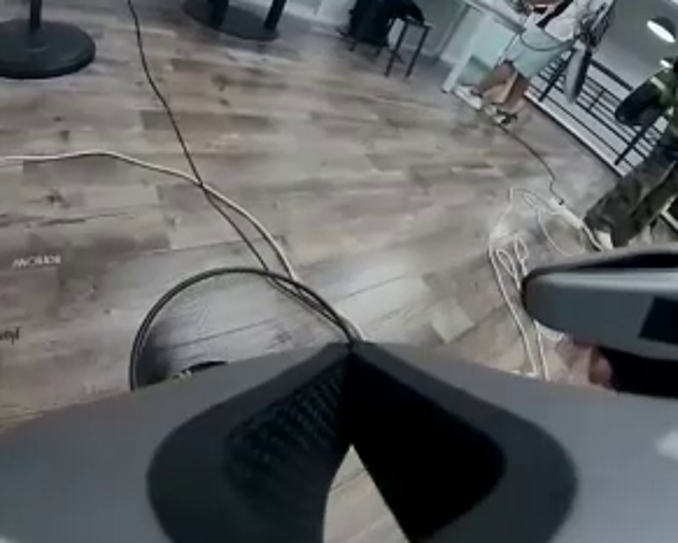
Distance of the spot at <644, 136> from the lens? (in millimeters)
about 3325 millimeters
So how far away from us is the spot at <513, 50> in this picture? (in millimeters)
about 2149 millimeters
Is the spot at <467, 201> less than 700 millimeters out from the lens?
no
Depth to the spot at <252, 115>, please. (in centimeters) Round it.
about 110 centimeters
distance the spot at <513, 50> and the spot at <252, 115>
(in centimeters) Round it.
about 227 centimeters
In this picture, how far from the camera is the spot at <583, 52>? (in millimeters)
about 1969 millimeters
